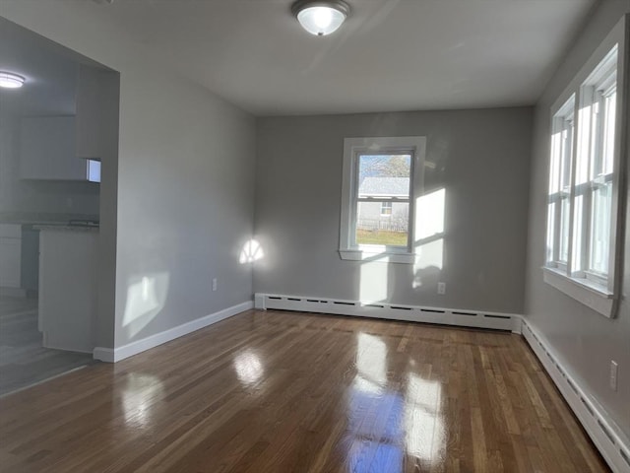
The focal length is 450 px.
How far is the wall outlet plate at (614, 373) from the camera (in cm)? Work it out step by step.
Endpoints: (614, 360), (614, 390)
Physical span ≈ 13.8 cm
Span in pixels = 390 - 360 = 30 px
Depth = focal length * physical span / span in pixels = 450 * 13.8 / 30 = 207.0 cm
